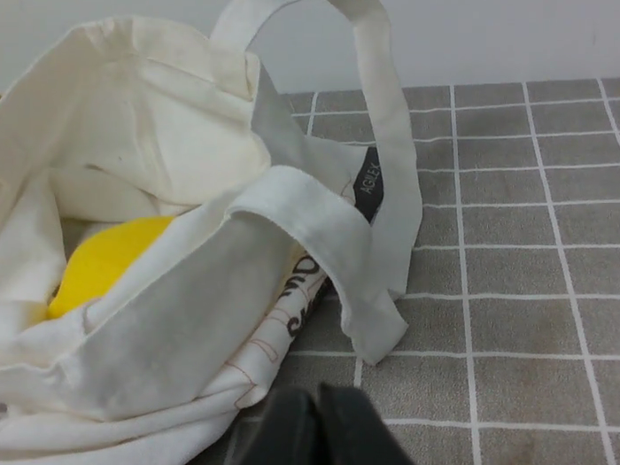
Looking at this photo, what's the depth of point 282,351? 32.5 cm.
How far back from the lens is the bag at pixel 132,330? 28.0 cm.
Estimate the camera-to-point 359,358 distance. 35.9 cm.
